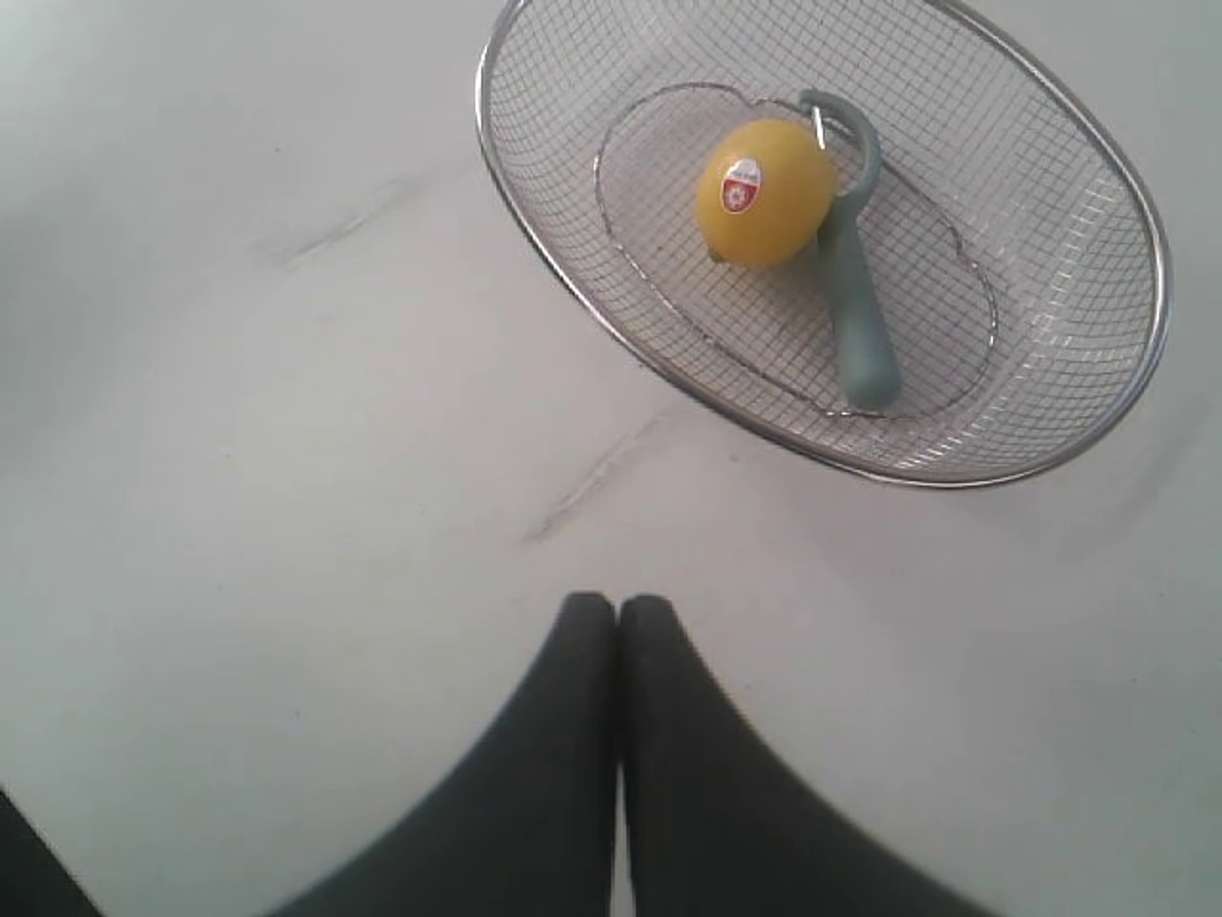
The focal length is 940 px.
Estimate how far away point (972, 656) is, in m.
0.39
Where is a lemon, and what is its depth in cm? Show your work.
Location: (766, 191)
Endpoints: (732, 260), (799, 125)
Size in pixels = sqrt((799 - 732)**2 + (260 - 125)**2) = 151 px
Real size ~ 6.3 cm
Depth = focal length * real size / size in pixels = 940 * 6.3 / 151 = 39.2 cm
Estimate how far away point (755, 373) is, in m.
0.43
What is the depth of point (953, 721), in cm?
38.0
